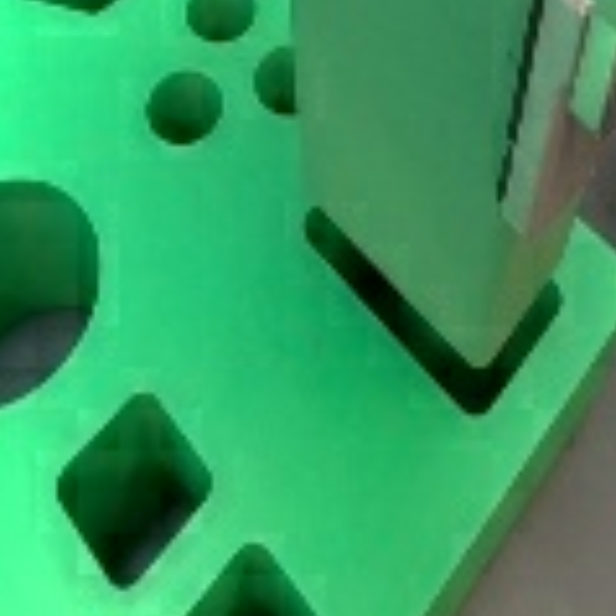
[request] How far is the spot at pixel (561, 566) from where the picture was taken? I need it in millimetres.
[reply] About 229 millimeters.
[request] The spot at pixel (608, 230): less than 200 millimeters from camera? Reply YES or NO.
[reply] NO.
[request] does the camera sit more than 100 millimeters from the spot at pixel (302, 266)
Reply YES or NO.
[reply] YES.
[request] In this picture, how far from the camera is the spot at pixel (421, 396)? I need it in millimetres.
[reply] About 196 millimeters.
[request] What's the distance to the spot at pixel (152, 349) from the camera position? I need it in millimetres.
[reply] About 203 millimeters.
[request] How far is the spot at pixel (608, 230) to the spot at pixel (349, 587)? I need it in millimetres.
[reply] About 150 millimeters.
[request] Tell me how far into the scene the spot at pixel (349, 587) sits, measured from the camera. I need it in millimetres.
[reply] About 178 millimeters.
